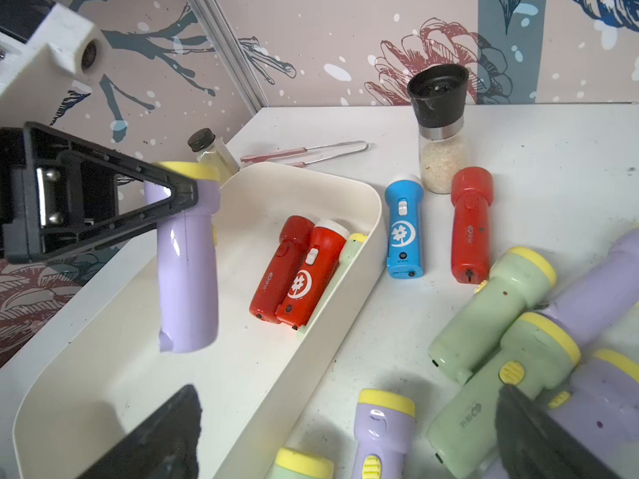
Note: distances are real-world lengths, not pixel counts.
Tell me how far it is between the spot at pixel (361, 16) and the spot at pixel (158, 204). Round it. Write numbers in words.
forty-nine centimetres
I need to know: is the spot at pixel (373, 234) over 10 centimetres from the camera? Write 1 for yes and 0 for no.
1
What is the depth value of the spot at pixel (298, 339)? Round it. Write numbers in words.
thirty-three centimetres
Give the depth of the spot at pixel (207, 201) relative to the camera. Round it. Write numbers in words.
twenty-one centimetres
